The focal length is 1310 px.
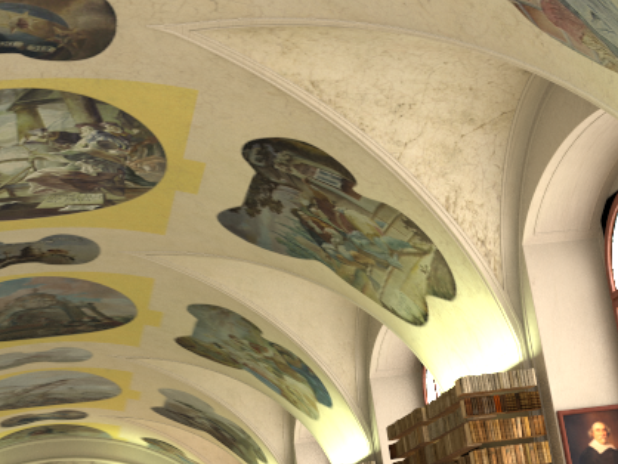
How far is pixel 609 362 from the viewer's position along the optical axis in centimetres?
1488

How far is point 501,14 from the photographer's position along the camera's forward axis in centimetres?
1118

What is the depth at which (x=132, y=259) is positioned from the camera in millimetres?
20774

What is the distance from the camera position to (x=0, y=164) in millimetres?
16412

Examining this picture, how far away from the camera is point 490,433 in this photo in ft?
47.2

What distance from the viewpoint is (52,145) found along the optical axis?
16.0 meters

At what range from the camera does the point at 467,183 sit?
48.9 ft

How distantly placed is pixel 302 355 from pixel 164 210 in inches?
207

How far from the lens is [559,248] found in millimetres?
15184

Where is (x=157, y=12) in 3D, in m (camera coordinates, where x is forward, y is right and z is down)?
(12.76, -1.47, -2.12)

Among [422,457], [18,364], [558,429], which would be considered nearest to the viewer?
[558,429]

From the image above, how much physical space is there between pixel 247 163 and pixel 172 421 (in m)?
18.9

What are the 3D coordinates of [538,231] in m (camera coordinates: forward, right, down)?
(15.09, 2.57, 0.00)

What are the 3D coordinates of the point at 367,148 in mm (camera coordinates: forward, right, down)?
(14552, 627, -906)

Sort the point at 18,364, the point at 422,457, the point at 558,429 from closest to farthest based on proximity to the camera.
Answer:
1. the point at 558,429
2. the point at 422,457
3. the point at 18,364

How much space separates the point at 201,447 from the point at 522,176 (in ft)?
76.8

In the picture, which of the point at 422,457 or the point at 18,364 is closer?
the point at 422,457

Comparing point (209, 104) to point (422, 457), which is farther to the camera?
point (422, 457)

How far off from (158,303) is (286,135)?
347 inches

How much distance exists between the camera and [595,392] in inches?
580

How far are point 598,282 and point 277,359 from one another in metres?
9.60

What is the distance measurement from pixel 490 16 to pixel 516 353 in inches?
205
